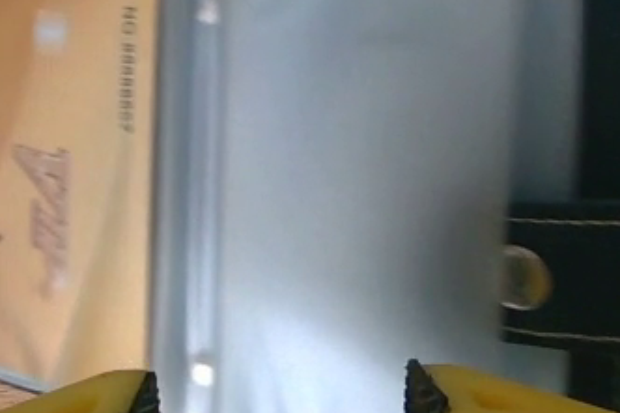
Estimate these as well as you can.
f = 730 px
Would nudging the orange-tan credit card at [58, 56] a little to the left in the camera's view make the gap between the orange-tan credit card at [58, 56] and the gripper smaller or larger?
=> larger
If the goal is to get the orange-tan credit card at [58, 56] farther from the photo's vertical midline, should I tap its right or left side?
=> right
